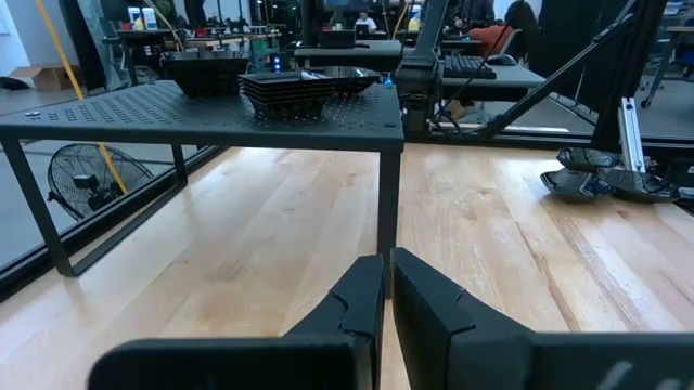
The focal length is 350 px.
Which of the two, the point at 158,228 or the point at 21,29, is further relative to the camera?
the point at 21,29

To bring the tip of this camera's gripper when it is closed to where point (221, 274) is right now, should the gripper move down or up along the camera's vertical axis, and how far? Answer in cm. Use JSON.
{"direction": "down", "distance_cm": 6.0}

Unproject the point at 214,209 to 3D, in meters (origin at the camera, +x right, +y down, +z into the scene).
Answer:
(-0.190, 0.015, 0.490)

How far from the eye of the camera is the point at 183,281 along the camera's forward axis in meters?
0.35

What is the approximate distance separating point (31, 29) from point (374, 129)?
5102mm

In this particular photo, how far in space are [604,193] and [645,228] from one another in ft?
0.24

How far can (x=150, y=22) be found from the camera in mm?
3190

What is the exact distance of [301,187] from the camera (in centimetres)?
55.0

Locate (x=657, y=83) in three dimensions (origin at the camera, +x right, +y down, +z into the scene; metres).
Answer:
(3.202, -1.196, 3.614)

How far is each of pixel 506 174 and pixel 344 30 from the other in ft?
2.87

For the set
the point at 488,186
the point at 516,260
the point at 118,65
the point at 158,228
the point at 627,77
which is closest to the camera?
the point at 516,260

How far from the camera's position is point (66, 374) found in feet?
0.85

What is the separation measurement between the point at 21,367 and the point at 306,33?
127.4cm

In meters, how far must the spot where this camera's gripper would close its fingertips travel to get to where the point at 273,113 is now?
0.21

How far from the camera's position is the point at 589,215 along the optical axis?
1.531ft

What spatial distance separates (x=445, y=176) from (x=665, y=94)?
4668 millimetres

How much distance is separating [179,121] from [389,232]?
0.19m

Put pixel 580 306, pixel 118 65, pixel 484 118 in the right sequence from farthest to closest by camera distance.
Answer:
pixel 118 65
pixel 484 118
pixel 580 306

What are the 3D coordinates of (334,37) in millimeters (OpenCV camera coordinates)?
(-54, -567, 1228)

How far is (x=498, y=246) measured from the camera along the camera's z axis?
0.41 metres

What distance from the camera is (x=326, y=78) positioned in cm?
29.4

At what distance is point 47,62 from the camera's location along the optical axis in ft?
12.57

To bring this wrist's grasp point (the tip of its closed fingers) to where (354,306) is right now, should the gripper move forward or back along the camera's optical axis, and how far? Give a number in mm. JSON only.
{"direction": "back", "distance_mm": 41}

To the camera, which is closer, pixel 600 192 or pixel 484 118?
pixel 600 192

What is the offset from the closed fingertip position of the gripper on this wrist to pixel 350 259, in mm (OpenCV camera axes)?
(-9, 47, 276)

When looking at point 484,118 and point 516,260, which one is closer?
point 516,260

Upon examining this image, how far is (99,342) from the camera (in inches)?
11.21
